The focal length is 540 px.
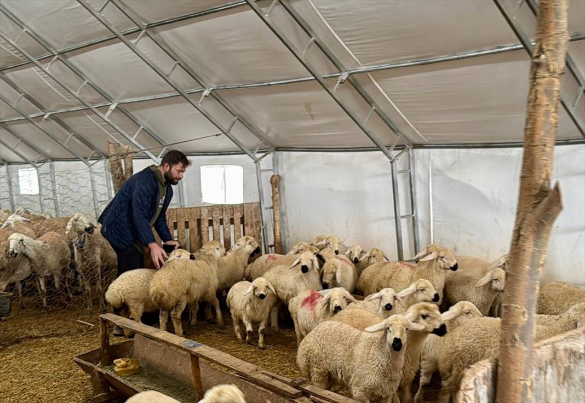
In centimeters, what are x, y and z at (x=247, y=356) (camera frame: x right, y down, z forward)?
(-48, 165, 574)

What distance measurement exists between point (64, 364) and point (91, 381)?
54.6 inches

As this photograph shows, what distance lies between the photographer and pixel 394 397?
414cm

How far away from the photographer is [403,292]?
501 cm

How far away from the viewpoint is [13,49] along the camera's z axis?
33.4 ft

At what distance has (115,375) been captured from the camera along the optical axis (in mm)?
4402

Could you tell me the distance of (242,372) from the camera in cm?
338

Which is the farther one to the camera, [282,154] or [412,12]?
[282,154]

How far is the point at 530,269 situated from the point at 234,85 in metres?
6.21

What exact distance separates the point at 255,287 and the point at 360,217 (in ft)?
9.17

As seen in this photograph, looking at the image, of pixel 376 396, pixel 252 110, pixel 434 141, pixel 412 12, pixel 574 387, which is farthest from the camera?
pixel 252 110

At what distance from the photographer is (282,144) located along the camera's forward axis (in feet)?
30.0

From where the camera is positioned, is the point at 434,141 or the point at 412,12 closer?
the point at 412,12

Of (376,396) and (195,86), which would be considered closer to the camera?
(376,396)

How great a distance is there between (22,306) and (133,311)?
3.28 meters

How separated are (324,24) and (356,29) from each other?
391 millimetres

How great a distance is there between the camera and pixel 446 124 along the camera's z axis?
21.1ft

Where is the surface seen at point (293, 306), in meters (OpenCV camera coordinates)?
(0.01, 1.09, 5.58)

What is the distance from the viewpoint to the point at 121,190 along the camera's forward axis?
255 inches

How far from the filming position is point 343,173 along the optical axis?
27.4 ft

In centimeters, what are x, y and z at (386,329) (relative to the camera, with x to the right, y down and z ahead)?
(67, 91, 382)

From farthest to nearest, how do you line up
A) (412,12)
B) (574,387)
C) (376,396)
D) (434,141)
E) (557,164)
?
(434,141), (557,164), (412,12), (376,396), (574,387)

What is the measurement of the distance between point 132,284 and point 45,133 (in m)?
9.00
